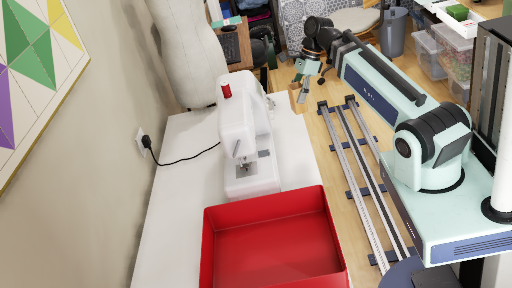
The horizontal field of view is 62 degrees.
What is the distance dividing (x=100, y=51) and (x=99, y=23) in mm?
110

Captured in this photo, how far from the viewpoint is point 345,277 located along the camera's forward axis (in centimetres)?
93.3

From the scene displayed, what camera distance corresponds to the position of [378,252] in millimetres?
1916

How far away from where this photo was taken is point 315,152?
2672 mm

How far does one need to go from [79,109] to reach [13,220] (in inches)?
16.37

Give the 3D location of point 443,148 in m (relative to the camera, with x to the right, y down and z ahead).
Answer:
(0.424, 0.010, 0.955)

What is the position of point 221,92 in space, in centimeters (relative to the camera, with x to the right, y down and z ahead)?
(-11.3, -16.9, 138.8)

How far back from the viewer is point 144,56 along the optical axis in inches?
70.92

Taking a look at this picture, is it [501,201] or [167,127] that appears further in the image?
[167,127]

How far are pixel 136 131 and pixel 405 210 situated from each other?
947mm

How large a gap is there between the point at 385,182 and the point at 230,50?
1382 millimetres

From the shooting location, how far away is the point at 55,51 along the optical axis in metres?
1.011

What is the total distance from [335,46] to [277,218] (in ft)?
1.700

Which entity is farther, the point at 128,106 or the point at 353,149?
the point at 353,149

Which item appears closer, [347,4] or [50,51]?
[50,51]

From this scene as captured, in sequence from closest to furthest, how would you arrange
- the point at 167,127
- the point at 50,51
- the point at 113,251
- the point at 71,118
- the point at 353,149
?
1. the point at 50,51
2. the point at 71,118
3. the point at 113,251
4. the point at 167,127
5. the point at 353,149

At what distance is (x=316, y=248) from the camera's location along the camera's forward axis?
3.651ft

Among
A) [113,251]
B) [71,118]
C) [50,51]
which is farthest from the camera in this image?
[113,251]

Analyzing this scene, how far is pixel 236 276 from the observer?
1.095 m

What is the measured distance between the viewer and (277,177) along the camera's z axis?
1278 millimetres

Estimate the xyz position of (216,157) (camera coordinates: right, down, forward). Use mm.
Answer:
(-145, 50, 1556)

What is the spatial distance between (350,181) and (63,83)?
1.677m

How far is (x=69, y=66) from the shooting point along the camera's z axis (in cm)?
106.5
